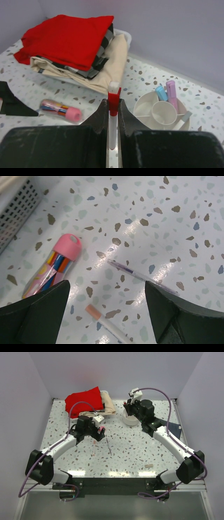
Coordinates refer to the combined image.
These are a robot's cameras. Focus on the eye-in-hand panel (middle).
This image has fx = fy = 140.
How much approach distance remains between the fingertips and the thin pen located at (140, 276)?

Approximately 7.6 centimetres

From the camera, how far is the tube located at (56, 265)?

Approximately 22.4 centimetres

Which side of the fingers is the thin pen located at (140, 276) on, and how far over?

6.0 centimetres to the right

